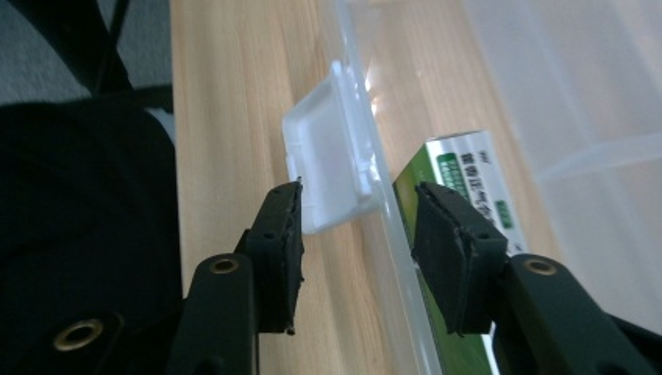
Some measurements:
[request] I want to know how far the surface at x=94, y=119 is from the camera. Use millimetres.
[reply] approx. 325 millimetres
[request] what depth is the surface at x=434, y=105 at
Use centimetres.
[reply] approx. 25.7 centimetres
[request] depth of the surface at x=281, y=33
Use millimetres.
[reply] approx. 271 millimetres
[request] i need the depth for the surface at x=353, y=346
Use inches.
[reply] approx. 8.2 inches
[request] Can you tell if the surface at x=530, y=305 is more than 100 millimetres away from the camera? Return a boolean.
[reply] false
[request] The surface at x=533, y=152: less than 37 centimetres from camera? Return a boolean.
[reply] true
